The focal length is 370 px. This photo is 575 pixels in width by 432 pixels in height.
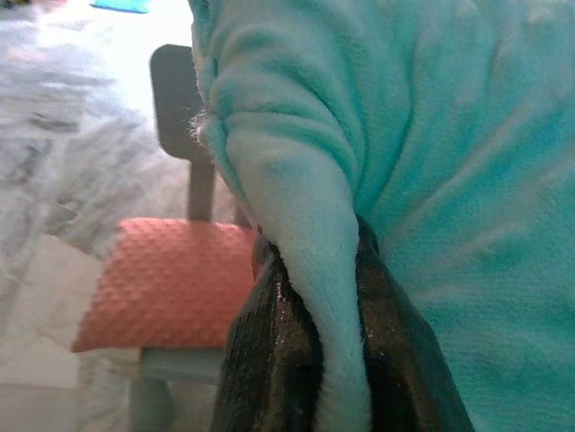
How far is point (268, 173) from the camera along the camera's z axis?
0.241 ft

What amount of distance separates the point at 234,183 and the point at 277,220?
23 mm

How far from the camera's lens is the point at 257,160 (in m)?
0.078

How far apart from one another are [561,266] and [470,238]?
0.80 inches

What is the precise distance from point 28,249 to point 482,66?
1.201 metres

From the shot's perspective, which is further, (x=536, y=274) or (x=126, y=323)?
(x=126, y=323)

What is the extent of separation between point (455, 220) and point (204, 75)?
85mm

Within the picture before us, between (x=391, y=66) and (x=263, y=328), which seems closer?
(x=263, y=328)

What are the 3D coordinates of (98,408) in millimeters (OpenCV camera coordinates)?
(-420, 412, 794)

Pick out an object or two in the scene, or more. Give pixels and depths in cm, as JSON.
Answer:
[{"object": "salmon-pink dimpled cushion", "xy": [167, 283], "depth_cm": 56.5}]

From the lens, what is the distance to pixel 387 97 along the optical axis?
0.350 feet

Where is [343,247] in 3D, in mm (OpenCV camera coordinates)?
(9, 5, 66)

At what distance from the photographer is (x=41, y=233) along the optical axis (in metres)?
1.052

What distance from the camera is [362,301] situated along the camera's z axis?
0.205ft

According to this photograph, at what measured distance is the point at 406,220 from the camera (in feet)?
0.331

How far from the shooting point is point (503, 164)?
10.4cm

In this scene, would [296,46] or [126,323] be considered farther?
[126,323]

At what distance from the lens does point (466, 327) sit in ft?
0.274
